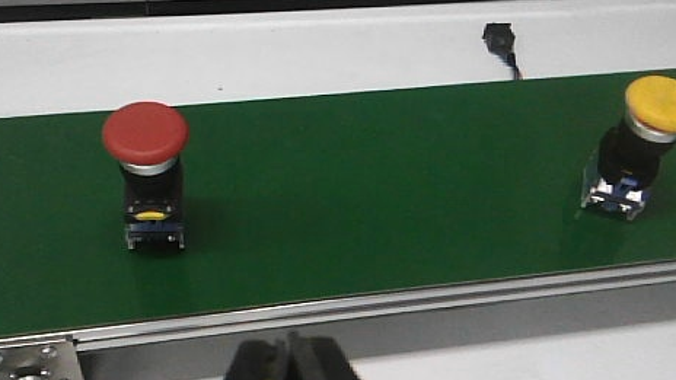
the red button at pixel [144, 134] width (real) = 37 millimeters.
the yellow button at pixel [663, 102] depth estimate = 357 millimeters.
viewer distance to the red button at pixel [144, 134] = 316 millimeters.
